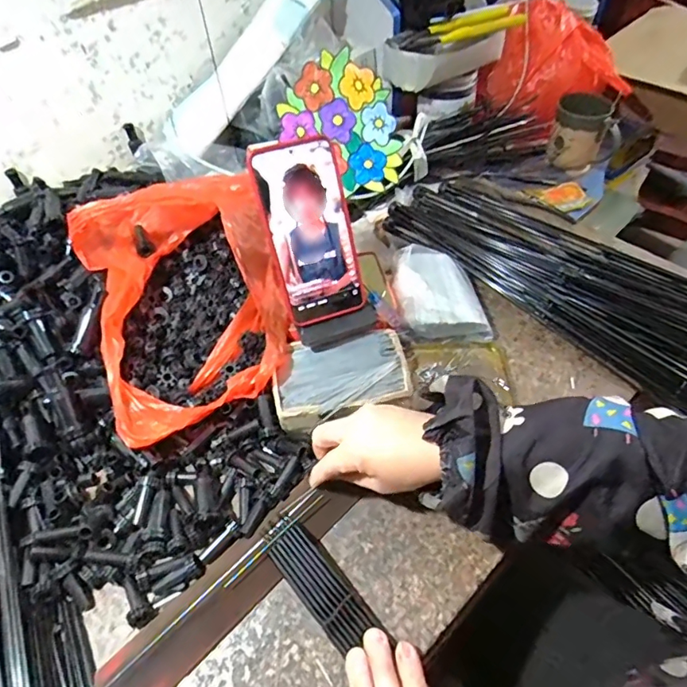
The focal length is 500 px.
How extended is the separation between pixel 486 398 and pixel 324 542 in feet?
0.60

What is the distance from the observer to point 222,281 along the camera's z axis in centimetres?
54.7

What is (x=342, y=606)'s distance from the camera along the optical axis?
370mm

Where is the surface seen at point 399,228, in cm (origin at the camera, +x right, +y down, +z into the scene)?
(7.3, -14.8, 64.2)

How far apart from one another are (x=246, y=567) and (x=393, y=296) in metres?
0.30

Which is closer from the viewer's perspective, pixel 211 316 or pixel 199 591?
pixel 199 591

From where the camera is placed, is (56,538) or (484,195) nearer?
(56,538)

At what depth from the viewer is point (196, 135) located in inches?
27.83

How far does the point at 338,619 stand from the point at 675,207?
138.6cm

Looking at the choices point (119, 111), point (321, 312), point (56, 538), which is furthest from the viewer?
point (119, 111)

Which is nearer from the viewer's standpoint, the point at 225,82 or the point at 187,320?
the point at 187,320

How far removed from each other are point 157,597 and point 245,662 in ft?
0.28

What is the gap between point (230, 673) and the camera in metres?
0.36

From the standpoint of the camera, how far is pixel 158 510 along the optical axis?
424 millimetres

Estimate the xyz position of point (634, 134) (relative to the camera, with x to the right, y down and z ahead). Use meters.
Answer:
(0.539, -0.386, 0.908)

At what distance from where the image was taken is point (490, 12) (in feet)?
2.48

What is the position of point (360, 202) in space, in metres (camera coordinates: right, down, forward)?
(0.025, -0.197, 0.700)

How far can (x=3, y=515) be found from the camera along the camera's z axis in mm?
410

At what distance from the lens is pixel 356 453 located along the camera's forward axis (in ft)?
1.19

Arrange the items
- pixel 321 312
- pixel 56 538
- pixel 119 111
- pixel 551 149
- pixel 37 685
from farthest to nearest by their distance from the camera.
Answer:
pixel 551 149
pixel 119 111
pixel 321 312
pixel 56 538
pixel 37 685

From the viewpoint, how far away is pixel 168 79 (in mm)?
686

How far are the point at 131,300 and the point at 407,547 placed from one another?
0.34 meters

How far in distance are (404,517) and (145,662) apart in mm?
215
